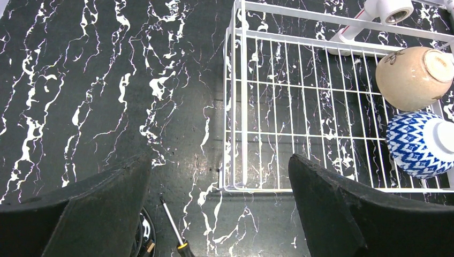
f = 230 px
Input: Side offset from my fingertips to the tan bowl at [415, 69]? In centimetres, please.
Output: right 31.0
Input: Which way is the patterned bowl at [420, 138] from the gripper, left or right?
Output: right
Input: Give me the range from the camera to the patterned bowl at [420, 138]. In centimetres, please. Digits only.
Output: 35.0
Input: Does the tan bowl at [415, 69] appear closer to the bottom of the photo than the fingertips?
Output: no
